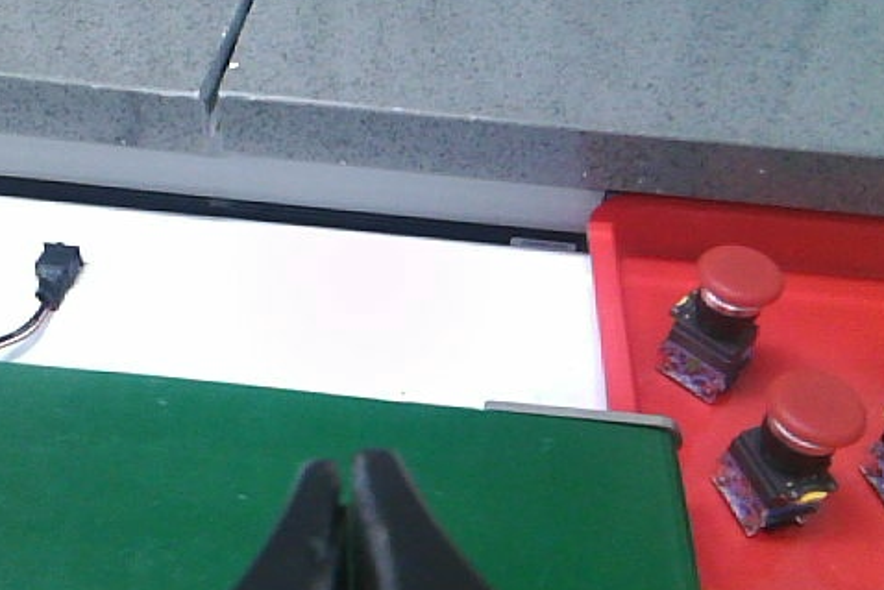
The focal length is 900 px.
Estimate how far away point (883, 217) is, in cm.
47.6
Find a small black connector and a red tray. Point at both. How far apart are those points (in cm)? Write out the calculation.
Small black connector: pixel (60, 261), depth ≈ 49.6 cm
Red tray: pixel (849, 577), depth ≈ 38.6 cm
Gap across the image ≈ 39.4 cm
Depth gap = 49.6 − 38.6 = 11.0 cm
Straight-line distance = √(gap across the image² + depth gap²) = √(39.4² + 11.0²) = 40.9 cm
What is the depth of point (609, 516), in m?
0.332
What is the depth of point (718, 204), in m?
0.486
